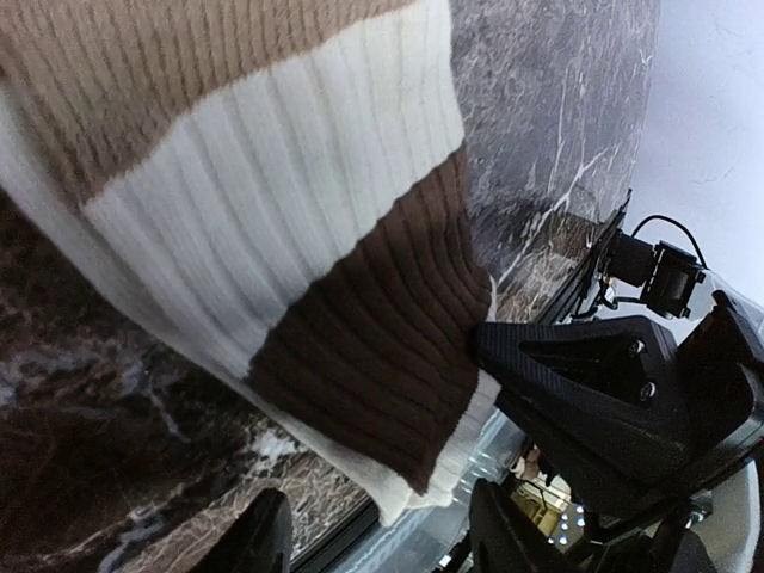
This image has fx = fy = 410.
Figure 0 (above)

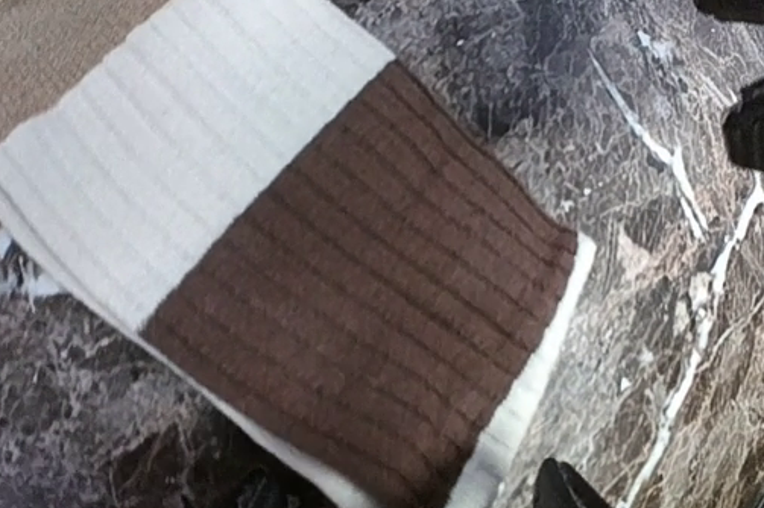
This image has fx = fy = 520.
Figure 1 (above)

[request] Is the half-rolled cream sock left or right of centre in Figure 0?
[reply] left
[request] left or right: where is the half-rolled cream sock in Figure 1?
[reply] left
